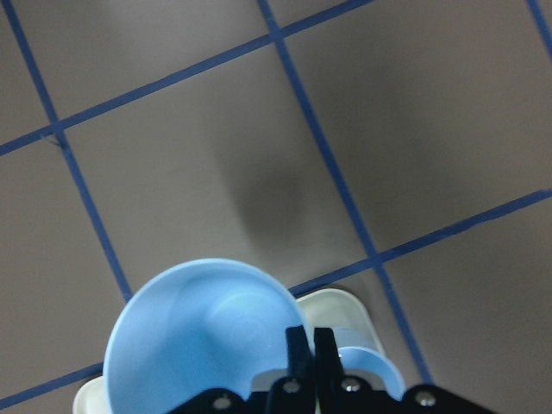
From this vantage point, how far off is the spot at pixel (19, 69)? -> About 39.8cm.
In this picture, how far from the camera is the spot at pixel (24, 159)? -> It's 39.9cm away.
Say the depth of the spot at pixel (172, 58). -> The depth is 39.2cm.
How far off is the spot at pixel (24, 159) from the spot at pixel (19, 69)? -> It comes to 9.0cm.
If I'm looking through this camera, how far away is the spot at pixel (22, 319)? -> Maybe 40.3cm.
